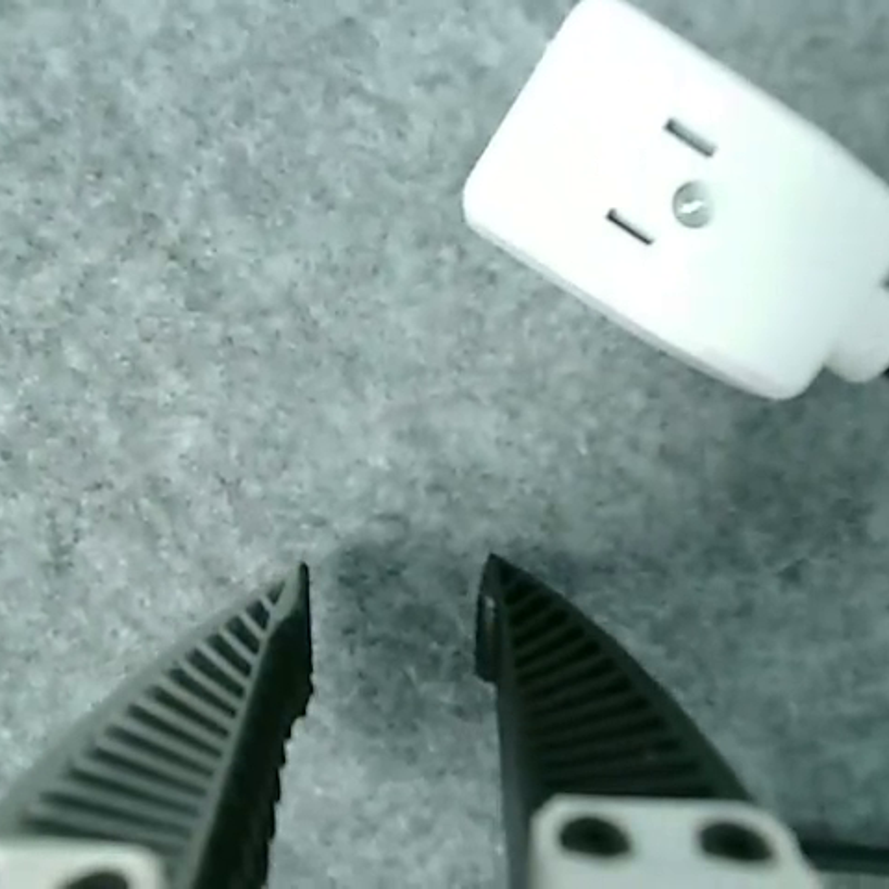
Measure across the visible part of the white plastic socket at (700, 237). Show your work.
Real size ≈ 2.9 cm
Opposite edges: (639, 334), (784, 106)
Size in the image = √((784 - 639)² + (334 - 106)²) = 270 px
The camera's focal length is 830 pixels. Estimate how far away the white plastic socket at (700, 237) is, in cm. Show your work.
Distance = focal length × real size / size in the image = 830 × 2.9 / 270 = 8.9 cm
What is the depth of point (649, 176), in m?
0.095
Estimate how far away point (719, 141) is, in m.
0.094
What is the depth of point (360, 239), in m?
0.116
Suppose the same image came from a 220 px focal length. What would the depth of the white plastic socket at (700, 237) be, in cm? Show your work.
Distance = focal length × real size / size in the image = 220 × 2.9 / 270 = 2.4 cm
